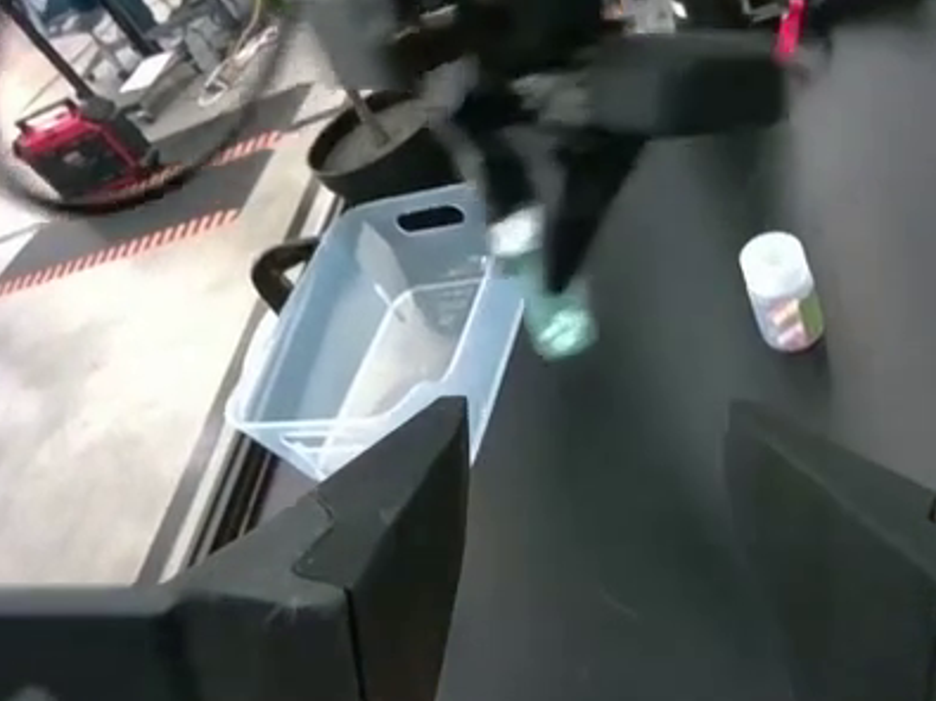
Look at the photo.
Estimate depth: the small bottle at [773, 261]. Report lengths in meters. It's 0.395 m away.
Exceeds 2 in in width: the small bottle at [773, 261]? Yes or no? No.
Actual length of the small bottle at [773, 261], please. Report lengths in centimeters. 6.6 cm end to end.
